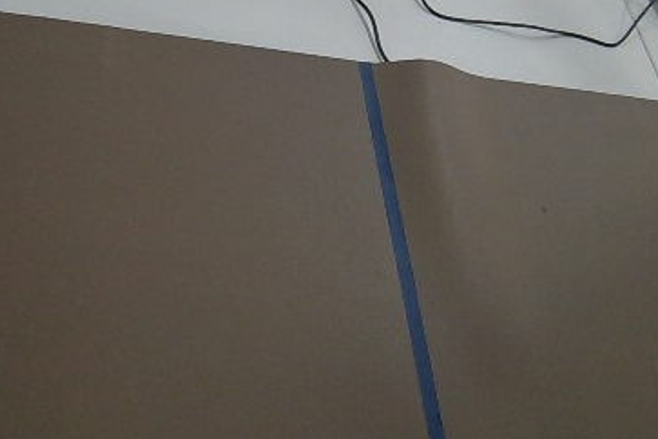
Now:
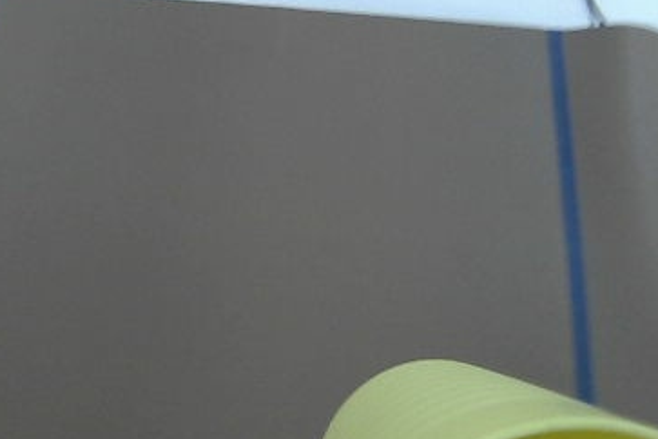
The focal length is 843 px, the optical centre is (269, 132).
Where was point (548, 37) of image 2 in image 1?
[360, 67]
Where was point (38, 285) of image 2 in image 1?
out of view
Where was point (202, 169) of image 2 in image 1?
[26, 181]
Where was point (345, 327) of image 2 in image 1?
[188, 340]
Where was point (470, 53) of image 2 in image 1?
[292, 78]
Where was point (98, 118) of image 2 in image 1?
out of view
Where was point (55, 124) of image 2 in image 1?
out of view
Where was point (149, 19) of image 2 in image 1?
out of view
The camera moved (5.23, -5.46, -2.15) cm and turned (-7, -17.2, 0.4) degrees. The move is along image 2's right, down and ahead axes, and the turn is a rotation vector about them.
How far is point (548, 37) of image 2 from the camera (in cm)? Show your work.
In image 1: (360, 67)
Lens distortion: small
With the camera's turn undone = (360, 67) rotated by (7, 17.2, -0.4) degrees = (637, -51)
Disparity in x = 637 - 548 = 89 px
Pixels from centre = 637 - 269 = 368 px
Depth = (focal length · move right - pixels from centre · move ahead) / disparity = (843 · 5.23 - 368 · (-2.15)) / 89 = (4408.89 - (-791.2)) / 89 = 5200.09 / 89 = 58.4 cm
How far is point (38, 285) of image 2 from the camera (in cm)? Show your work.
In image 1: out of view, so can't triangulate
Estimated depth ≈ 48.5 cm
